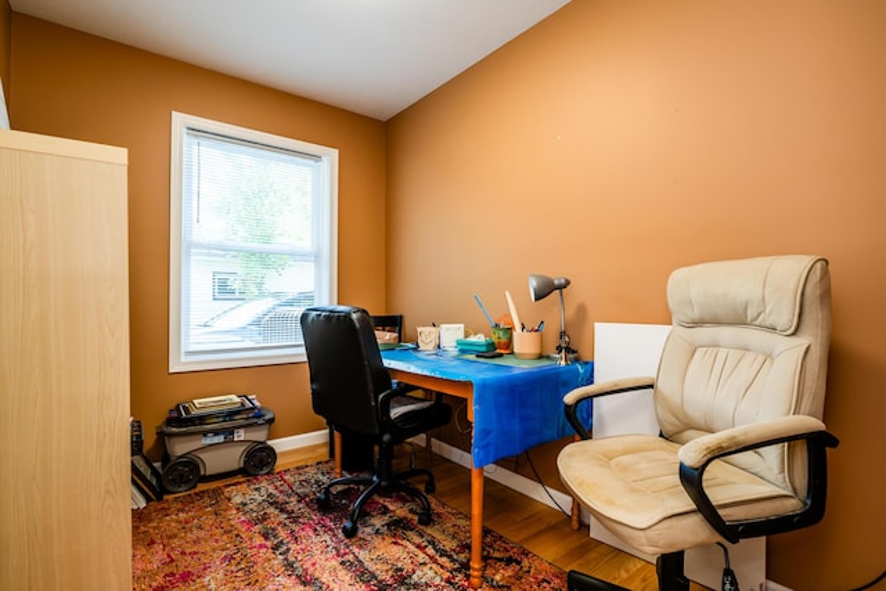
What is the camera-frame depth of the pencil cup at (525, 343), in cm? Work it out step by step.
Edges: (512, 345), (542, 345)
Real size across the view ≈ 15.1 cm
Size in pixels = 542 - 512 = 30 px
Focal length ≈ 420 px
Depth = focal length × real size / size in pixels = 420 × 15.1 / 30 = 211.4 cm
